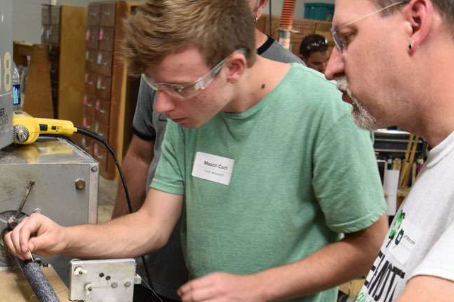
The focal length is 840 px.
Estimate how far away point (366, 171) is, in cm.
153.2
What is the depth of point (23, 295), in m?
1.61
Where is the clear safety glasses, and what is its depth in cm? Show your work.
Pixel: (193, 85)
Opposite edges: (155, 90), (245, 52)
Size in the image = √((245 - 155)² + (90 - 52)²) = 98 px
Physical size ≈ 17.8 cm
Depth = focal length · physical size / size in the image = 840 · 17.8 / 98 = 152.6 cm
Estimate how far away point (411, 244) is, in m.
1.26
